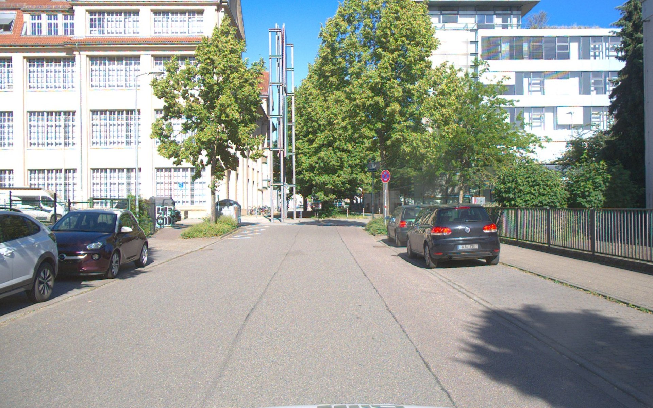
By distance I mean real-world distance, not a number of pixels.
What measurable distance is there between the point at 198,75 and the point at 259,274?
16317 millimetres

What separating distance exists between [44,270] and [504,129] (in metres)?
42.1

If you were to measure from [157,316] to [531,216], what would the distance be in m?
12.8

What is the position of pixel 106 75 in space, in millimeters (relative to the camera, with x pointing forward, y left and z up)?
(52149, 21372, 11336)

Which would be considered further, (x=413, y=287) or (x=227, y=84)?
(x=227, y=84)

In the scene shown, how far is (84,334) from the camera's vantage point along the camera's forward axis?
22.7 ft

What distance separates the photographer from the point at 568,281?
1003 centimetres

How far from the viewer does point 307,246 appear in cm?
2019

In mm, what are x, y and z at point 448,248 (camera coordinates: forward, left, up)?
(12761, -2699, -1066)

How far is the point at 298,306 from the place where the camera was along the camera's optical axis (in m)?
8.39

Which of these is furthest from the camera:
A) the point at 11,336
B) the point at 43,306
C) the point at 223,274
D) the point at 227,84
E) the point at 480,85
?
the point at 480,85

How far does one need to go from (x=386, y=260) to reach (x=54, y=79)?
48.1 meters

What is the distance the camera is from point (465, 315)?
770 cm

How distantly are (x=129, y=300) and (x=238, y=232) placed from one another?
20811 mm

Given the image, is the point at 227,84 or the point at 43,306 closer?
the point at 43,306

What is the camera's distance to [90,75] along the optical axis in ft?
170

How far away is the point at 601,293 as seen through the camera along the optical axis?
8.87 meters

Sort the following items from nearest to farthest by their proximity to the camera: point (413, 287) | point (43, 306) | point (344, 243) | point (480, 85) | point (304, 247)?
point (43, 306) → point (413, 287) → point (304, 247) → point (344, 243) → point (480, 85)

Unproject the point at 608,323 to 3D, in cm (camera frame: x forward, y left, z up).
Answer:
(687, -347, -147)

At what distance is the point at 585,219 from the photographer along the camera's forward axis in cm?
1367

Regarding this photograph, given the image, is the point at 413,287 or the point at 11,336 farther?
the point at 413,287

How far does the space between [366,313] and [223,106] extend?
20.1 m

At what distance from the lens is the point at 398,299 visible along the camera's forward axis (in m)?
8.95
